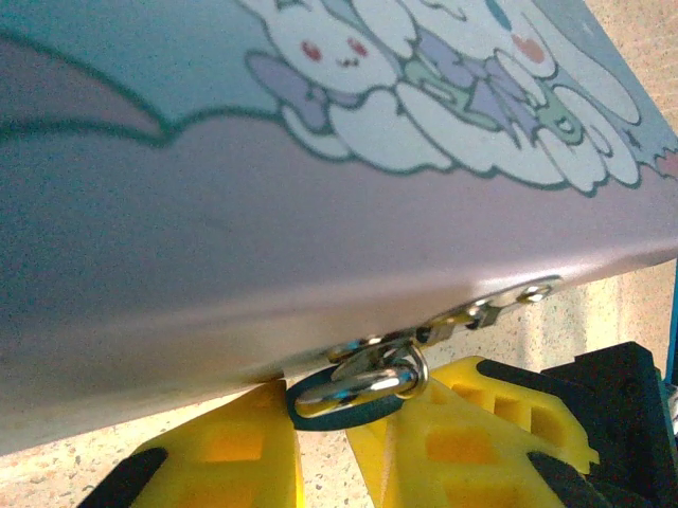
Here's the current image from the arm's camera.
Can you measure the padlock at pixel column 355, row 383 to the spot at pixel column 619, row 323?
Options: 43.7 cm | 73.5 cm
43.7 cm
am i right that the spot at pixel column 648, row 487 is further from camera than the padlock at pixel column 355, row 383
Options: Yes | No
Yes
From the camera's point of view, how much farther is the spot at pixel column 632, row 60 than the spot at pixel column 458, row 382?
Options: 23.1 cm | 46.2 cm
23.1 cm
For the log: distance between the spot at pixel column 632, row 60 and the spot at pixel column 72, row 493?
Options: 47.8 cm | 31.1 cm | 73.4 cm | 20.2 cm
47.8 cm
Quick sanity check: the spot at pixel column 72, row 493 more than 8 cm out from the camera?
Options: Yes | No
Yes
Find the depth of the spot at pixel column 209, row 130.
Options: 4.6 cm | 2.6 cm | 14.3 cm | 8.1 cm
4.6 cm
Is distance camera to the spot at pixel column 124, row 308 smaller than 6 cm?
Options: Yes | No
Yes
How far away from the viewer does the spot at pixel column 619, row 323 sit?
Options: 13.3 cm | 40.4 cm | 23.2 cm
40.4 cm
